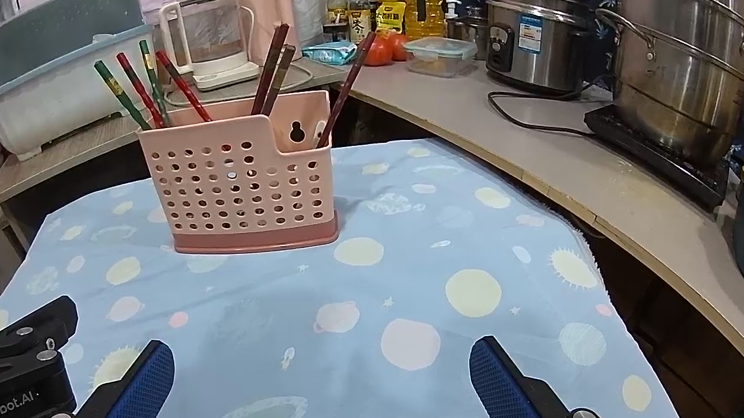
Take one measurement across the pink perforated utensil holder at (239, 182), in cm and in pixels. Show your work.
Real size ≈ 16.1 cm
Opposite edges: (231, 100), (249, 251)
Apparent size = √((249 − 231)² + (251 − 100)²) = 152 px
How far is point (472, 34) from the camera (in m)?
0.845
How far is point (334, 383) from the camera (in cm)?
25.9
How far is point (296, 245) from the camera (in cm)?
38.4
